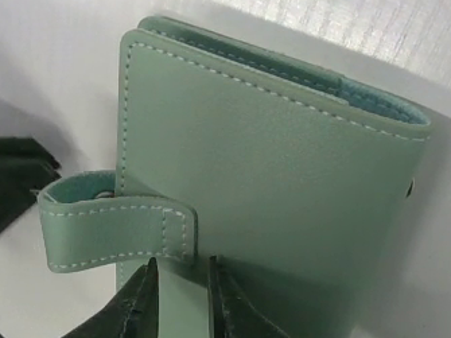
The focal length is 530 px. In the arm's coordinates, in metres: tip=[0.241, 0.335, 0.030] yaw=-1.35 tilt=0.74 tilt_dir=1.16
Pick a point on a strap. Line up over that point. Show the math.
Strap: pixel (89, 230)
Where the gripper would land: (192, 270)
Error right in the picture ≈ -0.022 m
Error up in the picture ≈ 0.014 m
Picture right, in the arm's axes = (cos(yaw), sin(yaw)) = (cos(-1.35), sin(-1.35)) = (0.219, -0.976)
Picture up, in the arm's axes = (-sin(yaw), cos(yaw)) = (0.976, 0.219)
Move = error right × picture right + error up × picture up = -0.022 × (0.219, -0.976) + 0.014 × (0.976, 0.219) = (0.009, 0.025) m
New position = tip + move = (0.241, 0.335) + (0.009, 0.025) = (0.250, 0.360) m
Length of the move = √(0.009² + 0.025²) = 0.027 m
Lined up before the move (within 0.02 m)? 0.027 ≥ 0.02, so no
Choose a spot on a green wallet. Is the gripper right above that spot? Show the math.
Green wallet: pixel (265, 162)
Where the gripper would land: (192, 270)
Error right in the picture ≈ 0.022 m
Error up in the picture ≈ 0.039 m
Picture right, in the arm's axes = (cos(yaw), sin(yaw)) = (cos(-1.35), sin(-1.35)) = (0.219, -0.976)
Picture up, in the arm's axes = (-sin(yaw), cos(yaw)) = (0.976, 0.219)
Move = error right × picture right + error up × picture up = 0.022 × (0.219, -0.976) + 0.039 × (0.976, 0.219) = (0.043, -0.013) m
New position = tip + move = (0.241, 0.335) + (0.043, -0.013) = (0.284, 0.322) m
Length of the move = √(0.043² + (-0.013)²) = 0.045 m
Lined up (within 0.02 m)? 0.045 ≥ 0.02, so no
